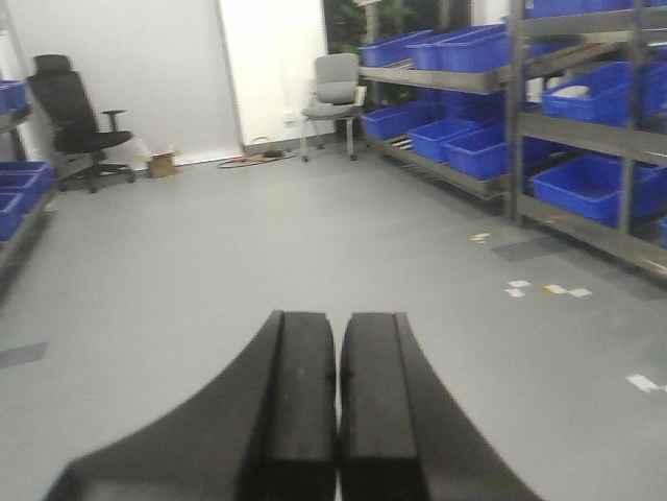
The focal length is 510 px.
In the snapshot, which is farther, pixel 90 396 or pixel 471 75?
pixel 471 75

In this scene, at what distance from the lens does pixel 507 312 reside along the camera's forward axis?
183.7 centimetres

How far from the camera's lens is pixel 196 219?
11.212 feet

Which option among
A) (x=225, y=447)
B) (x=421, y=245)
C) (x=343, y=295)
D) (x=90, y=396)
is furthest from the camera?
(x=421, y=245)

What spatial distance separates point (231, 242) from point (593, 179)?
193.3 cm

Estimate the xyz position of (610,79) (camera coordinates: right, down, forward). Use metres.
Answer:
(1.328, -0.676, 2.368)

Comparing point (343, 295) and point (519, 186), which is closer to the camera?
point (343, 295)

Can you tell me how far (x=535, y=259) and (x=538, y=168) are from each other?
76.5 centimetres

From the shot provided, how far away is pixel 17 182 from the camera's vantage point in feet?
11.04

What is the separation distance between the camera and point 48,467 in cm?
139.4

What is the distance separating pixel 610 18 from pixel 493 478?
2236 millimetres

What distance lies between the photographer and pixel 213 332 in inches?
78.81

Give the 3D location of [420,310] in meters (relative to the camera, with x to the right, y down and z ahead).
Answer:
(0.383, 0.310, 1.946)

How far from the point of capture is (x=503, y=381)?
1489 millimetres

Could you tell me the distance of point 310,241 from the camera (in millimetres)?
2808

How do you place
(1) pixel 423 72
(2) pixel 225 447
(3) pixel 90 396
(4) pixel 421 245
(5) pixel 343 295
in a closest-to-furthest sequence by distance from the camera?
(2) pixel 225 447
(3) pixel 90 396
(5) pixel 343 295
(4) pixel 421 245
(1) pixel 423 72

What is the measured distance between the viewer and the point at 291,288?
2297 millimetres

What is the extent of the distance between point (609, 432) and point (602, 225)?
1183 mm

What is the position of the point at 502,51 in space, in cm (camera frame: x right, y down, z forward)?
(95.0, -91.1, 268.2)

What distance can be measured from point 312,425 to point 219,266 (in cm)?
260.8

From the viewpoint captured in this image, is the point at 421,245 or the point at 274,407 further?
the point at 421,245

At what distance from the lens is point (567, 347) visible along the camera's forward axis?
5.271 ft
